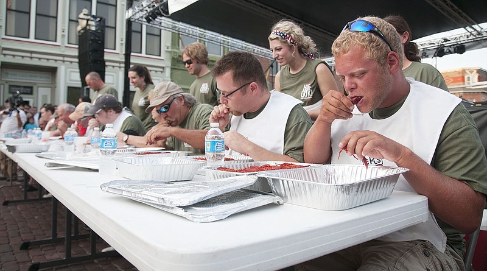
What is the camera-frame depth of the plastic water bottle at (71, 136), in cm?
372.3
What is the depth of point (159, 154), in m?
2.035
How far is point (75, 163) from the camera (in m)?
1.827
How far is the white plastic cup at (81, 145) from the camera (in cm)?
261.0
